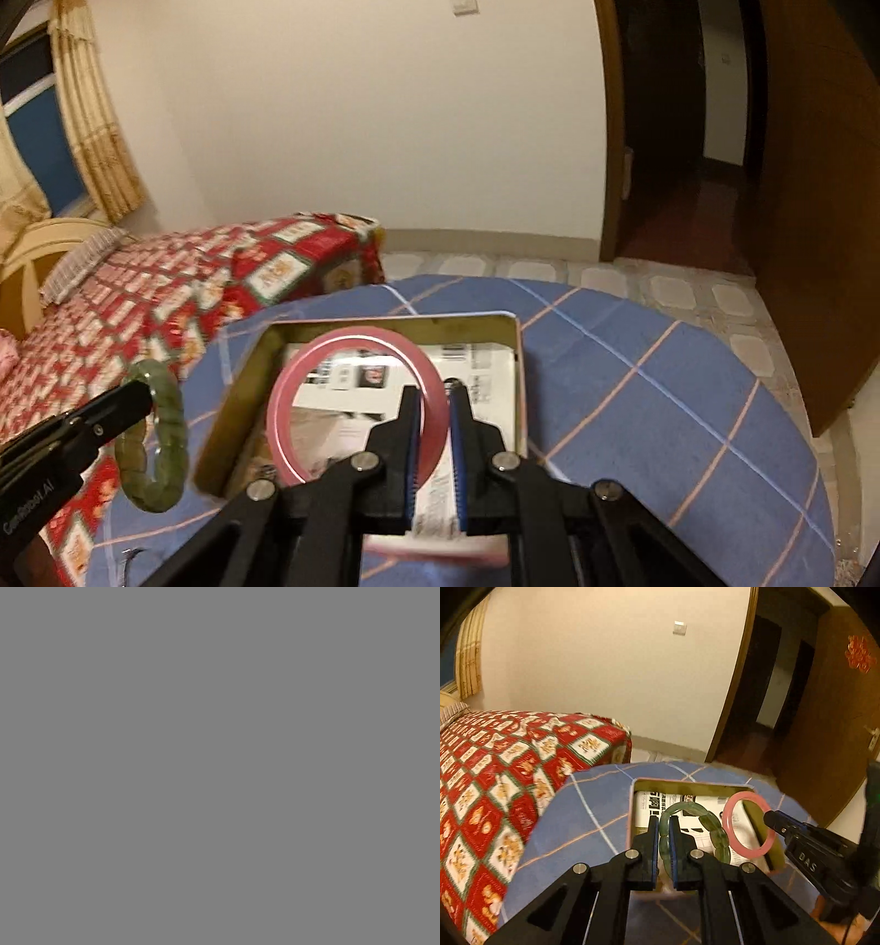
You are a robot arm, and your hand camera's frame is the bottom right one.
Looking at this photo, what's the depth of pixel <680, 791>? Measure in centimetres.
Roughly 25.1 cm
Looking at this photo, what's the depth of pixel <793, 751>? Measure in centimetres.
Roughly 121.7 cm
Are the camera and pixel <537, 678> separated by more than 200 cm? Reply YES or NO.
NO
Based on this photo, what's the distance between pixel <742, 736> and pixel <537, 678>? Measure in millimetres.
Roughly 2638 mm
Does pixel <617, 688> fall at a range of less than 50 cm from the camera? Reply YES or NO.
NO
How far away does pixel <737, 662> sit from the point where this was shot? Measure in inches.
Roughly 35.7 in
